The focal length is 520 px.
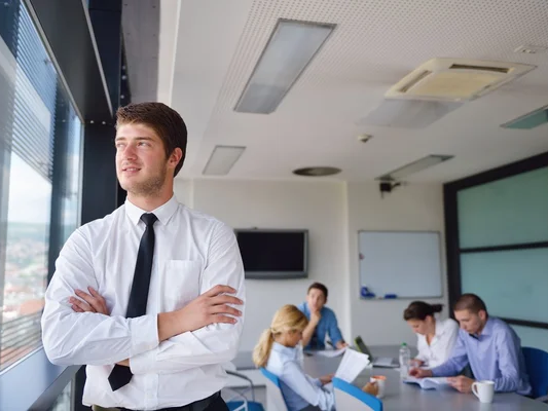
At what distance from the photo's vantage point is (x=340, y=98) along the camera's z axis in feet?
13.1

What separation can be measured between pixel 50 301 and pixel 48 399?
251mm

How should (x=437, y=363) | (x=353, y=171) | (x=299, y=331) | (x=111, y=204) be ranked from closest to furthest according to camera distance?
(x=111, y=204)
(x=299, y=331)
(x=437, y=363)
(x=353, y=171)

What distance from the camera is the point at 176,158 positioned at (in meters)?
1.61

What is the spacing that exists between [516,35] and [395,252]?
4.91 meters

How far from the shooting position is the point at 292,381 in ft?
11.0

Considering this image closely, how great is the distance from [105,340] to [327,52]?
234cm

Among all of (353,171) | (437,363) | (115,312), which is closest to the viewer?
(115,312)

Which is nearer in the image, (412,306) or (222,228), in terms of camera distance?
(222,228)

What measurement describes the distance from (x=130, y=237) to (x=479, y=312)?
3.03m

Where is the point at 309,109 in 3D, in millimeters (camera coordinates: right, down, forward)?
(293, -782, 4255)

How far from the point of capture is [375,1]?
2563 millimetres

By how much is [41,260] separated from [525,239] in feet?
18.7

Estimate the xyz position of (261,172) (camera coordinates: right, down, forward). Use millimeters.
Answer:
(-163, -442, 6925)

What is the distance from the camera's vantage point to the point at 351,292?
7.32m

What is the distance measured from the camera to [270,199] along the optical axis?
24.4ft

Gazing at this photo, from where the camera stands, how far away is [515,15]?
269 cm

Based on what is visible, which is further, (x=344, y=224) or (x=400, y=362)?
(x=344, y=224)

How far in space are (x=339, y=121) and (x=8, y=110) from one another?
3293 mm

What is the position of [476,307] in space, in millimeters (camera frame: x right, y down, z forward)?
(1461, 738, 3781)

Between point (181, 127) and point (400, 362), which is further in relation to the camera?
point (400, 362)

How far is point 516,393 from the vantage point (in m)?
3.47

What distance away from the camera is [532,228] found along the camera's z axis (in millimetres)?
6218
